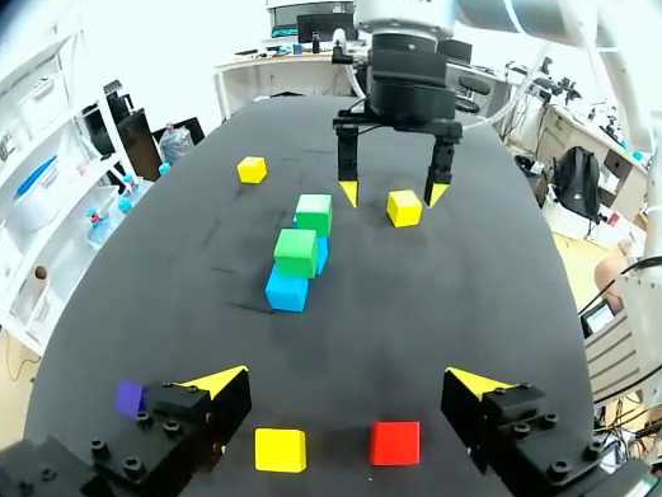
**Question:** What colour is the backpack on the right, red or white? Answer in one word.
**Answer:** Black

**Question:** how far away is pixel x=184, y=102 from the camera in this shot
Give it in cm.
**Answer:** About 204.9 cm.

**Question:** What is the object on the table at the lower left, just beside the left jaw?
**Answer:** It is a purple cube.

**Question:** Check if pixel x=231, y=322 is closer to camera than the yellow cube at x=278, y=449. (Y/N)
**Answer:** N.

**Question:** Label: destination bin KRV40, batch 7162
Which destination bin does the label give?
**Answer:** The label gives destination bin KRV40.

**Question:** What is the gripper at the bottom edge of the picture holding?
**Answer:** It is holding nothing, and its jaws are open.

